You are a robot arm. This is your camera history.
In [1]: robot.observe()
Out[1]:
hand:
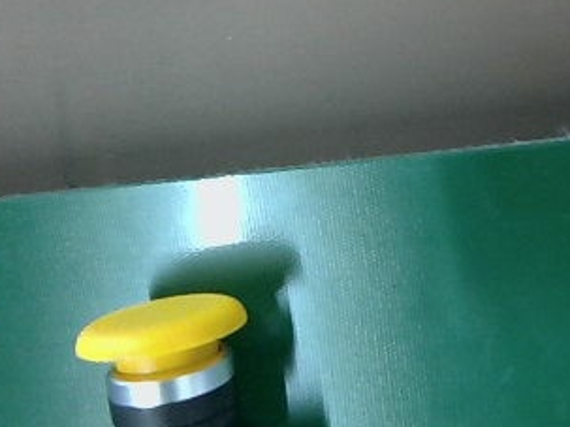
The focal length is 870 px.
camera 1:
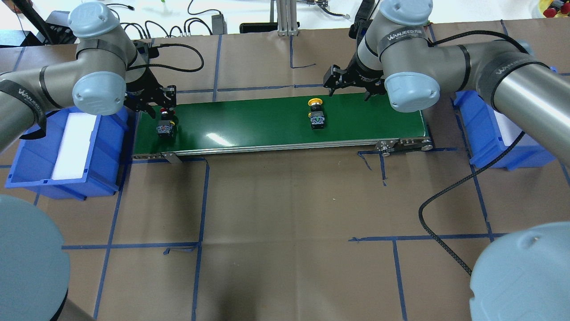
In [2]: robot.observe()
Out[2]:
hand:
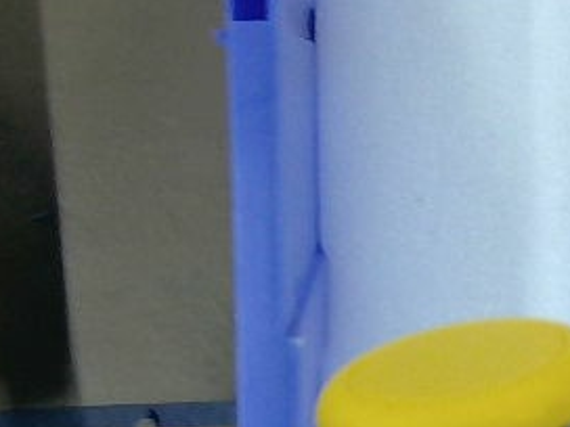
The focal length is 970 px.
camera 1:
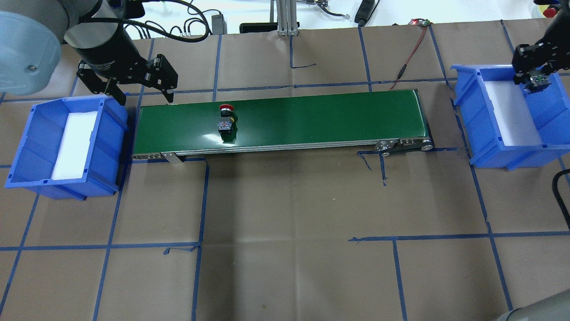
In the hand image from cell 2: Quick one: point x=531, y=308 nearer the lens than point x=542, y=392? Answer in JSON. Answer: {"result": false}
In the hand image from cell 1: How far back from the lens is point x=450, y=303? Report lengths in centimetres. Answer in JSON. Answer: {"result_cm": 21.2}
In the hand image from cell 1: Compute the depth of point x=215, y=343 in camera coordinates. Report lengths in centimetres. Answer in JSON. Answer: {"result_cm": 22.4}
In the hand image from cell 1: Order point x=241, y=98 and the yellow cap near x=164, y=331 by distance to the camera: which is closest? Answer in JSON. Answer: {"result": "yellow cap near x=164, y=331"}
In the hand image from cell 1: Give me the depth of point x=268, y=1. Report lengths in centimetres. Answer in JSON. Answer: {"result_cm": 29.3}
